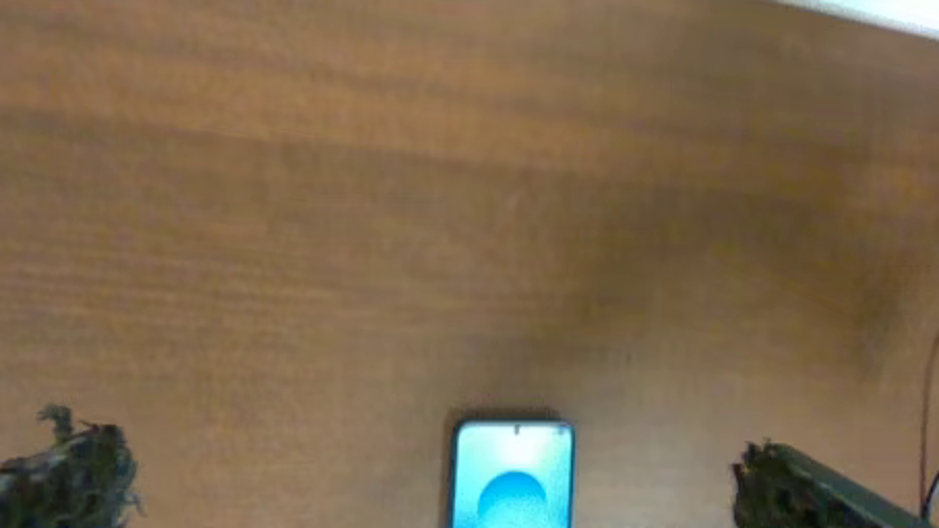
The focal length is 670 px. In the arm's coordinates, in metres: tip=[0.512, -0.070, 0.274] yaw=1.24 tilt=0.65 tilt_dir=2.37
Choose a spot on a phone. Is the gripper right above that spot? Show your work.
Phone: pixel (513, 456)
Where the gripper would land: (280, 358)
Offset right in the image ≈ 0.135 m
Offset up in the image ≈ -0.056 m
Image right, in the arm's axes = (cos(yaw), sin(yaw)) = (cos(1.24), sin(1.24)) = (0.325, 0.946)
Image up, in the arm's axes = (-sin(yaw), cos(yaw)) = (-0.946, 0.325)
Move = offset right × image right + offset up × image up = 0.135 × (0.325, 0.946) + (-0.056) × (-0.946, 0.325) = (0.097, 0.110) m
New position = tip + move = (0.512, -0.070) + (0.097, 0.110) = (0.609, 0.040) m
Distance to move = √(0.097² + 0.110²) = 0.147 m
Lined up (within 0.02 m)? 0.147 ≥ 0.02, so no
